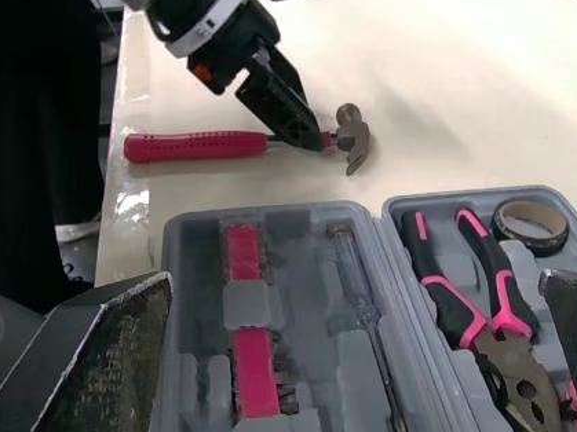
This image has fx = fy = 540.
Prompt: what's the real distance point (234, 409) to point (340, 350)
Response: approximately 5.6cm

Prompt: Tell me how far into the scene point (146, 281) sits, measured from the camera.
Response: approximately 9.2cm

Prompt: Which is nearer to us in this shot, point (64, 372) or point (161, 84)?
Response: point (64, 372)

